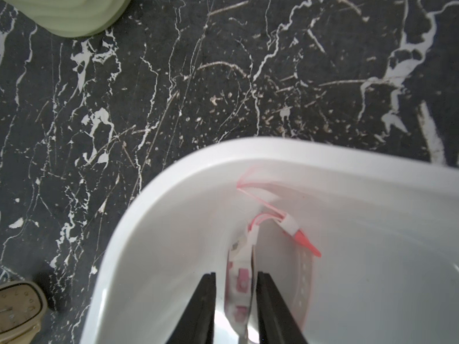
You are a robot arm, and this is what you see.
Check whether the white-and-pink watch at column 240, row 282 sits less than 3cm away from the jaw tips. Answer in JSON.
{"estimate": true}
